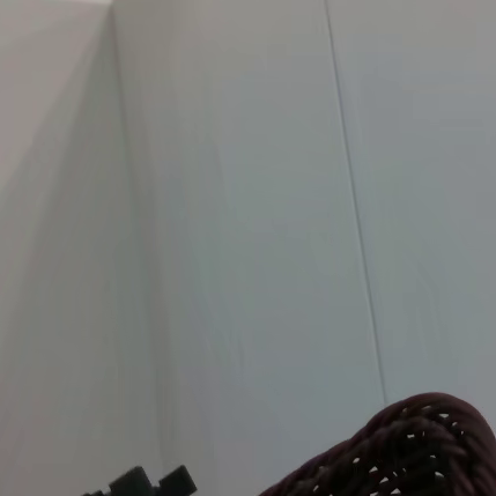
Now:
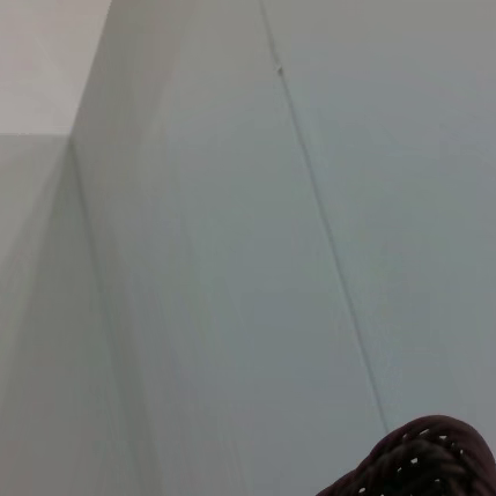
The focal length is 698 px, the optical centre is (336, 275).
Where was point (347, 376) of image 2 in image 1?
[347, 319]
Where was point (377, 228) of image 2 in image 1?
[394, 181]
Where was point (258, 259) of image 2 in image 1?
[275, 183]
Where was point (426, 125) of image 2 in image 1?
[457, 85]
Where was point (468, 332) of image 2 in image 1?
[469, 307]
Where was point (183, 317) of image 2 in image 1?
[198, 222]
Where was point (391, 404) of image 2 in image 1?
[385, 355]
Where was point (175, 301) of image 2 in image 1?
[192, 204]
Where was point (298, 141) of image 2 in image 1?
[327, 70]
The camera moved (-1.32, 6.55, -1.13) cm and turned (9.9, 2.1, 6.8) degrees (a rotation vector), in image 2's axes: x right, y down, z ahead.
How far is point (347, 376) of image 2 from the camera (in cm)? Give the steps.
Match in image 1: (347, 319)
Lens distortion: small
With the camera's turn undone = (347, 319) rotated by (-9.9, -2.1, -6.8) degrees = (334, 442)
Parallax in y = 442 − 376 = 66 px
Pixels from centre = 442 − 275 = 167 px
Depth = (focal length × move down − pixels from centre × move ahead) / parallax = (698 × 6.55 − 167 × (-1.13)) / 66 = (4571.9 − (-188.71)) / 66 = 4760.61 / 66 = 72.1 cm
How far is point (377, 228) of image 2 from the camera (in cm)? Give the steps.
Match in image 1: (394, 181)
Lens distortion: small
With the camera's turn undone = (394, 181) rotated by (-9.9, -2.1, -6.8) degrees = (364, 297)
Parallax in y = 297 − 228 = 69 px
Pixels from centre = 297 − 275 = 22 px
Depth = (focal length × move down − pixels from centre × move ahead) / parallax = (698 × 6.55 − 22 × (-1.13)) / 69 = (4571.9 − (-24.86)) / 69 = 4596.76 / 69 = 66.6 cm
